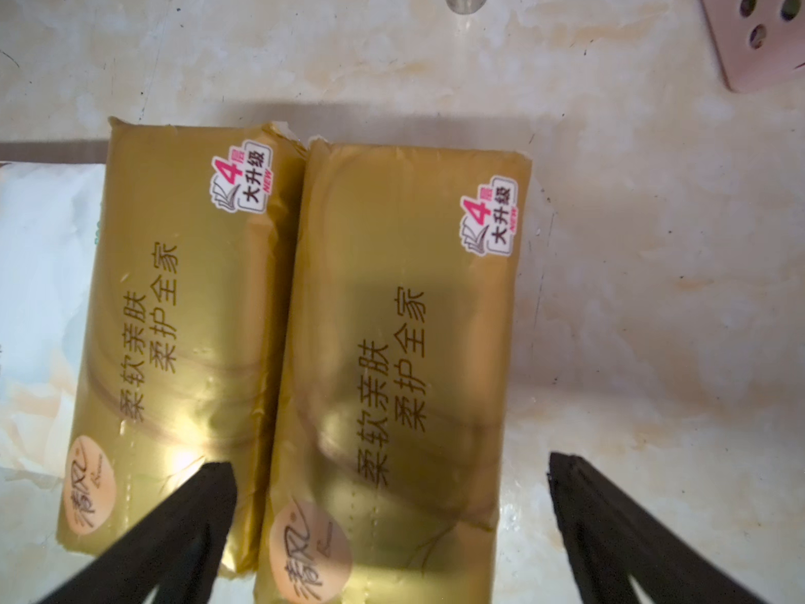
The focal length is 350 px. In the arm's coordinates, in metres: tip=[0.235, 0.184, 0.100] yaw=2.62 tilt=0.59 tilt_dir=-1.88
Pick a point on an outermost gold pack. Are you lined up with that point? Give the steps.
Outermost gold pack: at (400, 335)
Spot straight below the gripper: (397, 466)
Offset right in the picture ≈ 0.000 m
Offset up in the picture ≈ 0.039 m
Picture right, in the arm's axes = (cos(yaw), sin(yaw)) = (cos(2.62), sin(2.62)) = (-0.867, 0.498)
Picture up, in the arm's axes = (-sin(yaw), cos(yaw)) = (-0.498, -0.867)
Move = offset right × picture right + offset up × picture up = 0.000 × (-0.867, 0.498) + 0.039 × (-0.498, -0.867) = (-0.019, -0.034) m
Goal = tip + move = (0.235, 0.184) + (-0.019, -0.034) = (0.216, 0.150) m
Distance to move = √((-0.019)² + (-0.034)²) = 0.039 m
Lined up (within 0.02 m)? 0.039 ≥ 0.02, so no
